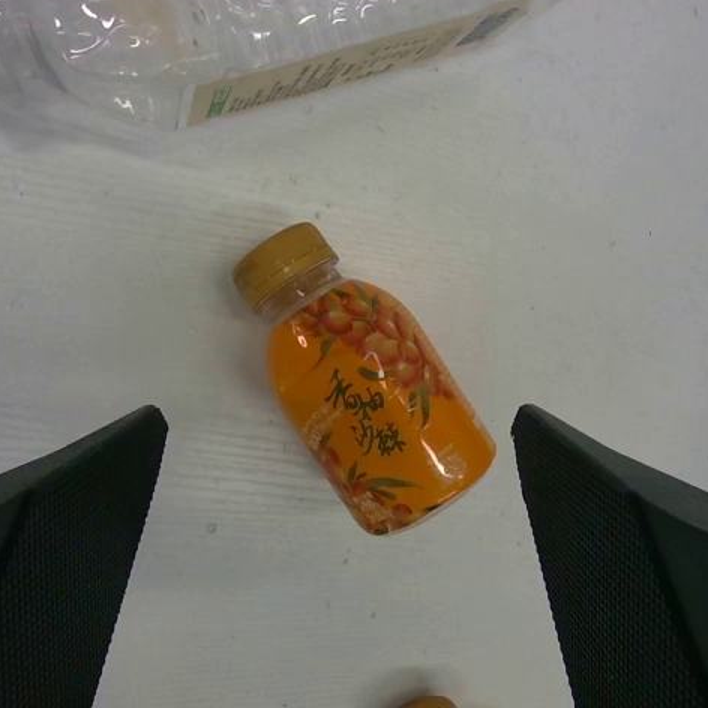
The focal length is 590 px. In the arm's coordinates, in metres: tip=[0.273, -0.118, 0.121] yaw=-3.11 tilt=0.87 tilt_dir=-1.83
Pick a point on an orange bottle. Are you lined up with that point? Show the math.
Orange bottle: pixel (369, 396)
Going straight down, the gripper lands at: (259, 404)
Error right in the picture ~ 0.028 m
Error up in the picture ~ 0.008 m
Picture right, in the arm's axes = (cos(yaw), sin(yaw)) = (cos(-3.11), sin(-3.11)) = (-1.000, -0.032)
Picture up, in the arm's axes = (-sin(yaw), cos(yaw)) = (0.032, -1.000)
Move = error right * picture right + error up * picture up = 0.028 * (-1.000, -0.032) + 0.008 * (0.032, -1.000) = (-0.028, -0.009) m
Goal = tip + move = (0.273, -0.118) + (-0.028, -0.009) = (0.245, -0.127) m
Distance to move = sqrt((-0.028)**2 + (-0.009)**2) = 0.029 m
Lined up (within 0.02 m)? 0.029 >= 0.02, so no
